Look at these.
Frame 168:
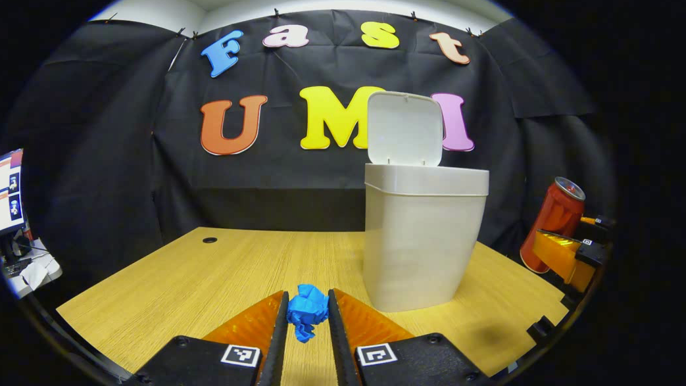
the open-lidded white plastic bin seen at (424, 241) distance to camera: 29.3 centimetres
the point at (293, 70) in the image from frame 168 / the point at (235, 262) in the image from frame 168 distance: 85.1 centimetres
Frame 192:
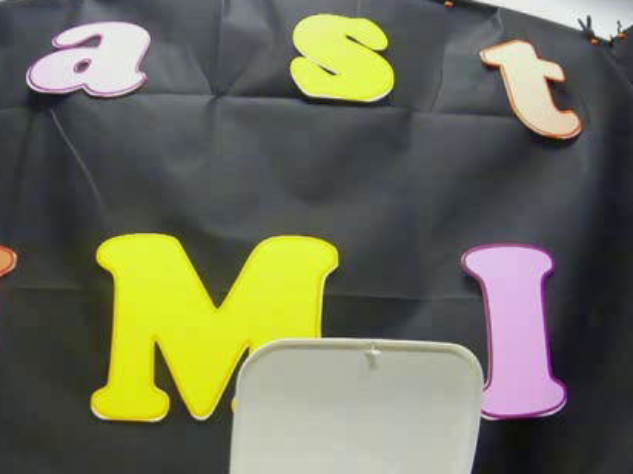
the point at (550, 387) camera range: 66.6 centimetres
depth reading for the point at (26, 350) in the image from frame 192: 57.1 centimetres
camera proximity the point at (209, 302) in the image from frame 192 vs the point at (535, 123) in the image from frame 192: the point at (209, 302) in the image from frame 192
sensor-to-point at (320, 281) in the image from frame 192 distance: 71.3 centimetres
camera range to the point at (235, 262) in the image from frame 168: 46.3 centimetres
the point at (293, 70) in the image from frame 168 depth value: 73.4 centimetres
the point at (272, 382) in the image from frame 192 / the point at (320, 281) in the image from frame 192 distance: 41.5 centimetres
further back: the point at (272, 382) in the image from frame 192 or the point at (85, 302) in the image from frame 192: the point at (85, 302) in the image from frame 192
